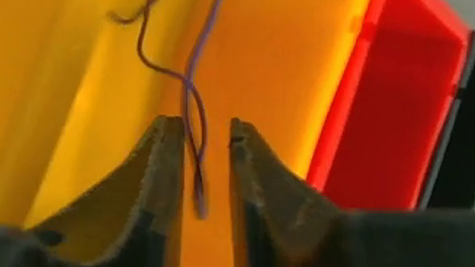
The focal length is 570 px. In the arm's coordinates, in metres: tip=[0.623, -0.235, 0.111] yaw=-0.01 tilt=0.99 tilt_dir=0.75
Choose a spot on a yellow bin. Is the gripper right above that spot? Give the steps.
Yellow bin: at (42, 71)
Spot straight below the gripper: (32, 70)
Error right in the picture ≈ -0.041 m
Error up in the picture ≈ 0.023 m
Picture right, in the arm's axes = (cos(yaw), sin(yaw)) = (cos(-0.01), sin(-0.01)) = (1.000, -0.010)
Picture up, in the arm's axes = (-sin(yaw), cos(yaw)) = (0.010, 1.000)
Move = error right × picture right + error up × picture up = -0.041 × (1.000, -0.010) + 0.023 × (0.010, 1.000) = (-0.041, 0.023) m
New position = tip + move = (0.623, -0.235) + (-0.041, 0.023) = (0.582, -0.212) m
Distance to move = √((-0.041)² + 0.023²) = 0.047 m
Lined up (within 0.02 m)? 0.047 ≥ 0.02, so no
